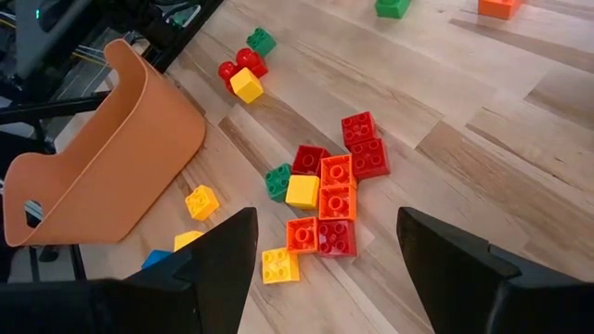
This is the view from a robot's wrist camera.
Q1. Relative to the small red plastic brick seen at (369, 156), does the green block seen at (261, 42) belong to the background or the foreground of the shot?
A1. the background

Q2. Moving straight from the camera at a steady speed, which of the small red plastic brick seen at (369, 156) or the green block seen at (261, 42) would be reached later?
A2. the green block

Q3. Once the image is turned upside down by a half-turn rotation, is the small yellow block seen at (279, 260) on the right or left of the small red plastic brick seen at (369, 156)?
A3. right

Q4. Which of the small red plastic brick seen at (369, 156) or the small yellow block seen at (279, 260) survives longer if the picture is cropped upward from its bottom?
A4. the small red plastic brick

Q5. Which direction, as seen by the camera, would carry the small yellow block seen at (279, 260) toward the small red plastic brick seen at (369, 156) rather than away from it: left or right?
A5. right

